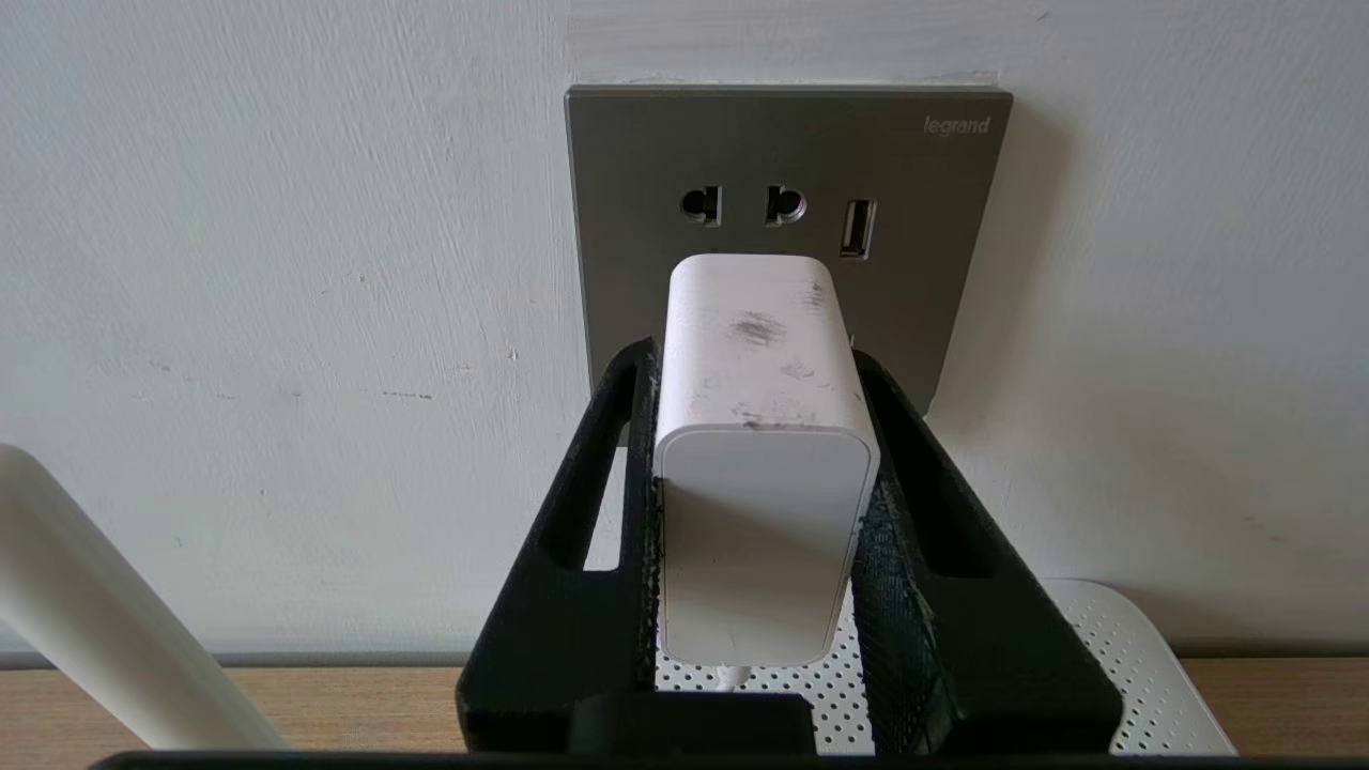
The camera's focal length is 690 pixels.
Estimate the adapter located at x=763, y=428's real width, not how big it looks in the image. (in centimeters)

My estimate is 3.0 cm.

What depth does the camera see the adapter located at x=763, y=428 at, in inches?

That's 3.5 in.

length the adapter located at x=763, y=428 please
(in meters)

Best guess, 0.071 m.

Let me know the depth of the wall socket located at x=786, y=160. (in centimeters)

Roughly 13.7 cm.

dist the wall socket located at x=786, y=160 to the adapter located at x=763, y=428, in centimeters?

roughly 7.1 cm

